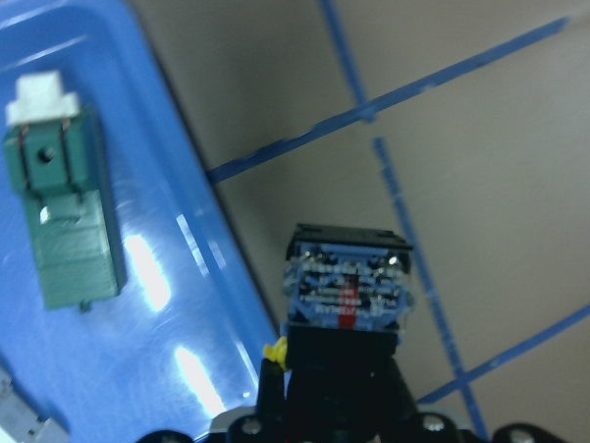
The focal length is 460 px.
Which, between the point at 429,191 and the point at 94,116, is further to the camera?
the point at 429,191

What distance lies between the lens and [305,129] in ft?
1.095

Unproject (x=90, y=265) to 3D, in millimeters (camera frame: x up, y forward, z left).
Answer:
(-27, 282, 127)

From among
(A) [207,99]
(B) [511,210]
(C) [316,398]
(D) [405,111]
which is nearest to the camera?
(C) [316,398]

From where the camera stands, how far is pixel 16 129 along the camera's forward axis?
0.845 feet

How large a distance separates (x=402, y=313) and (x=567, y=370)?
363 millimetres

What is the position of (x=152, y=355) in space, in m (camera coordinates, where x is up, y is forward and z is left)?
(-0.096, 0.325, 0.102)

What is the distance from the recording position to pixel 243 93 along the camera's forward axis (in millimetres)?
322

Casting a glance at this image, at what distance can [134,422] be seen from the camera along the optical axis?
12.90 inches

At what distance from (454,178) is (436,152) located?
0.026 m

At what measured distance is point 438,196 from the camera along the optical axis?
0.362m

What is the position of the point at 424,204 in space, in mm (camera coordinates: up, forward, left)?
(13, 360, -102)

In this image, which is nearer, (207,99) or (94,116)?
(94,116)

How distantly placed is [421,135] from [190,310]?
0.219 metres

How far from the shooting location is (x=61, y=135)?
0.844ft

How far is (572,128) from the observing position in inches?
14.99

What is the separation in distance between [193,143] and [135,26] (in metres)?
0.081

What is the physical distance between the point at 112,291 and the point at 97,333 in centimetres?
4.9

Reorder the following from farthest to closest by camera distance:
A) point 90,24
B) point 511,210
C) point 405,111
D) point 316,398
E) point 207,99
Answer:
point 511,210 → point 405,111 → point 207,99 → point 90,24 → point 316,398

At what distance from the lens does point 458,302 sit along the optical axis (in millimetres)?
375

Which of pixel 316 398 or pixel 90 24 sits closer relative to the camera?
pixel 316 398

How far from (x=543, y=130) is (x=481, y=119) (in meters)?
0.058

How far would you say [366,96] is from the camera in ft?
1.118
